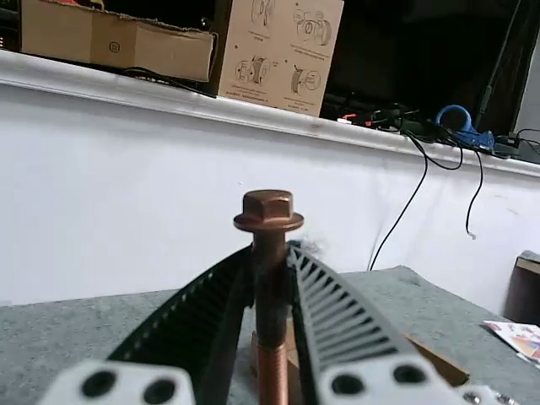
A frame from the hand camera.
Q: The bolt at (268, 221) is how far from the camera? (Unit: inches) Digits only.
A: 4.6
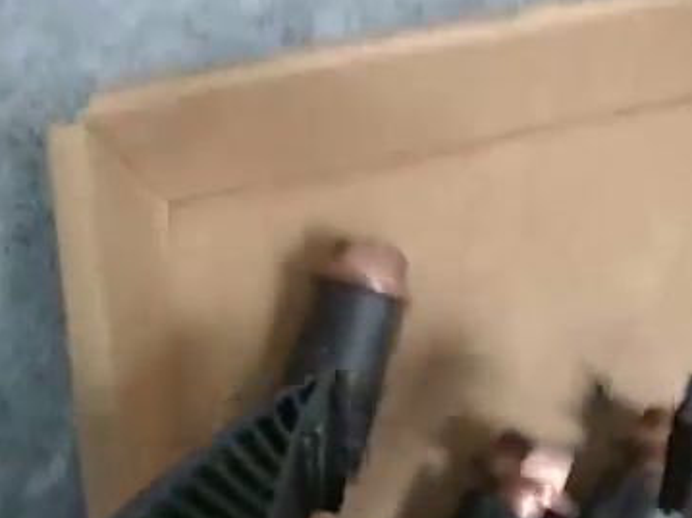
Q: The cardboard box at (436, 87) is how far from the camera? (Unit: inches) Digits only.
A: 6.3
